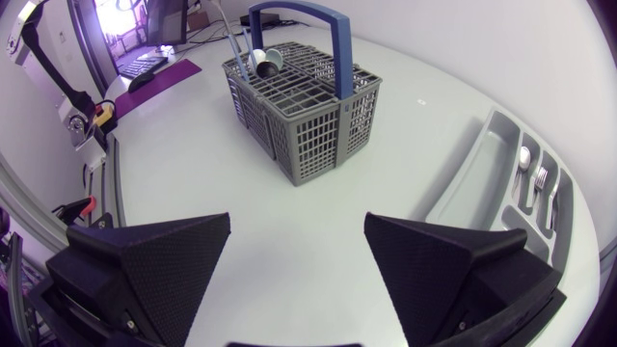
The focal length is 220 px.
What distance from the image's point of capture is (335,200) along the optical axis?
280mm

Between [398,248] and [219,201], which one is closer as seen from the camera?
[398,248]

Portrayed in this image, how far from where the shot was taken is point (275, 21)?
945mm

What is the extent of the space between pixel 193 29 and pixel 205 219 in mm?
2423

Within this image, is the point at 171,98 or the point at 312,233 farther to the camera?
the point at 171,98

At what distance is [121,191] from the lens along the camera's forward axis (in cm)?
31.4

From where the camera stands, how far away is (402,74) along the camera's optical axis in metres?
0.515

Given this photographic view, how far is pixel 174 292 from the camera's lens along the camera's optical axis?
0.169 ft

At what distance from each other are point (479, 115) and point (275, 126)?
1.615 ft

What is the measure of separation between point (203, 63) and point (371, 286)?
2.651 feet

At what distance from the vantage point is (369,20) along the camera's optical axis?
660 millimetres

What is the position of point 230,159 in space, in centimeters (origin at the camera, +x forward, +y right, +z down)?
(34.5, -11.2, -0.5)

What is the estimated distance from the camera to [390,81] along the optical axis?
1.604 ft

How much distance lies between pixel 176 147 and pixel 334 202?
1.017 feet

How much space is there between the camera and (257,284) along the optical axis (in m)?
0.213

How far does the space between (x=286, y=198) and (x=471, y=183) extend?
29.3cm

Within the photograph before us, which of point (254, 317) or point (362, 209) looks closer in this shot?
point (254, 317)

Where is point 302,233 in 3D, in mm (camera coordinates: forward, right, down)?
(253, 3, 85)

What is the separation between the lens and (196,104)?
0.481 metres

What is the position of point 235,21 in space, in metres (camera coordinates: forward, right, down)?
(1.189, -0.423, -0.931)

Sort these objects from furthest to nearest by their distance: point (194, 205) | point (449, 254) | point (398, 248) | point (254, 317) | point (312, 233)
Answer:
point (194, 205)
point (312, 233)
point (254, 317)
point (398, 248)
point (449, 254)

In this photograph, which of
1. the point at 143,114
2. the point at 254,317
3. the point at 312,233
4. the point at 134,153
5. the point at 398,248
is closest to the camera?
the point at 398,248

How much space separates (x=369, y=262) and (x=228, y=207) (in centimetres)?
19.3
